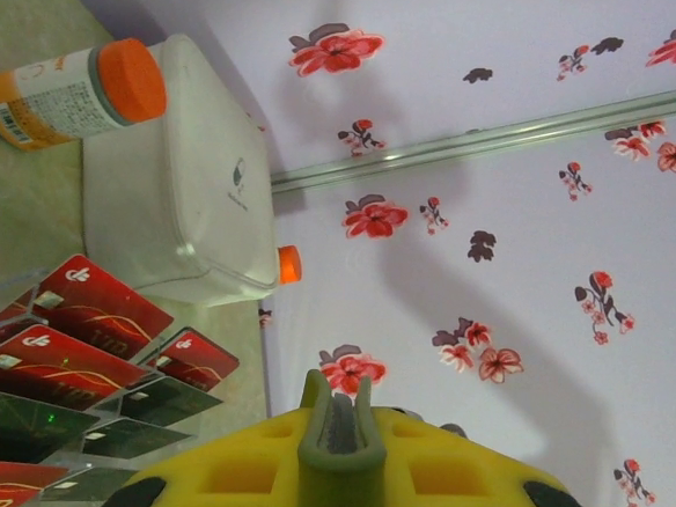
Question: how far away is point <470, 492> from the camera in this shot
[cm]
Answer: Around 6.1 centimeters.

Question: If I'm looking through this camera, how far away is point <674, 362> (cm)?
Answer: Around 67.8 centimeters.

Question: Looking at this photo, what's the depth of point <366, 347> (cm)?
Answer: Around 77.2 centimeters.

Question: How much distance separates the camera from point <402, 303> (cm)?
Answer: Around 78.1 centimeters.

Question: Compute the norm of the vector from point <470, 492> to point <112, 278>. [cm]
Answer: Around 21.7 centimeters.

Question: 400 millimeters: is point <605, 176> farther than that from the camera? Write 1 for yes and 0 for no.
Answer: 1

